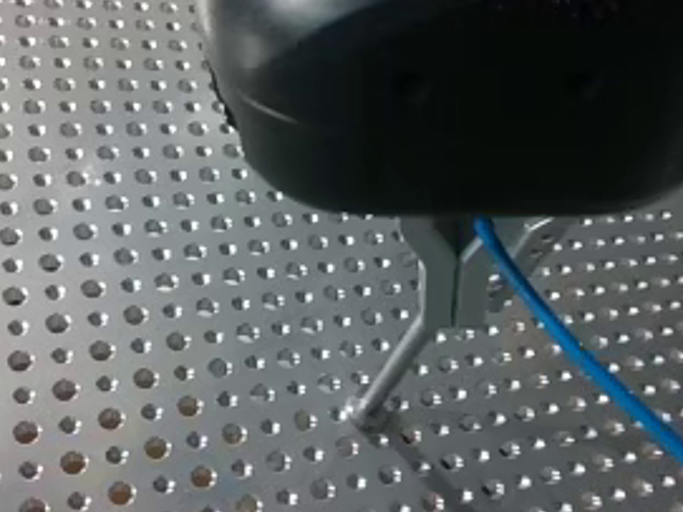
Query: camera to the post at (391, 377) distance pls
Result: 11.3 inches
Query: How far does the camera sit from the point at (99, 336)?
Result: 12.1 inches
Query: Estimate depth: the point at (583, 508).
Result: 12.4 inches
Query: Depth order question: does the point at (303, 278) come after the point at (64, 379) going away from the camera?
Result: Yes
Query: Tell me the distance between the camera and the point at (318, 498).
Result: 11.6 inches
Query: Tell me the distance between the camera and the point at (472, 397).
Result: 13.1 inches
Query: What's the straight distance from the point at (583, 508) over to the post at (391, 377)?
Result: 4.2 inches
